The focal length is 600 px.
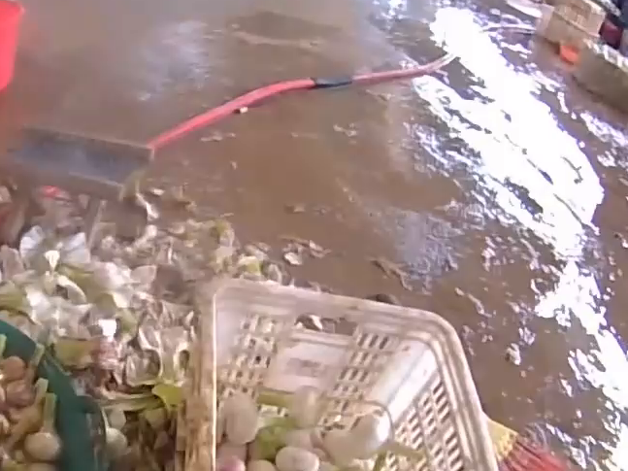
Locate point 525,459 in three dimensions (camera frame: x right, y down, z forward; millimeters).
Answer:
(434, 396, 1054)

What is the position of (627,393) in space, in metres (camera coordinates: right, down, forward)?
(0.858, 0.351, 1.391)

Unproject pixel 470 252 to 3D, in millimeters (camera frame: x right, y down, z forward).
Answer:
(420, 31, 1563)

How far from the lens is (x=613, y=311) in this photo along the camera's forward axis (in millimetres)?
1662

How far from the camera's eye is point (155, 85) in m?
1.732

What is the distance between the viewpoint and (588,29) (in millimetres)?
4825

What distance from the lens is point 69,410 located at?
65.1cm

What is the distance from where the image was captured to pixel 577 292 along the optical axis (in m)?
1.653

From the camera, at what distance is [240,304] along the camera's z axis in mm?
749

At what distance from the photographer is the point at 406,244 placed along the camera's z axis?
148.6 cm

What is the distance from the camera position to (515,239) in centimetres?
174.8

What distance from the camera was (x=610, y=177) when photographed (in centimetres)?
270.4
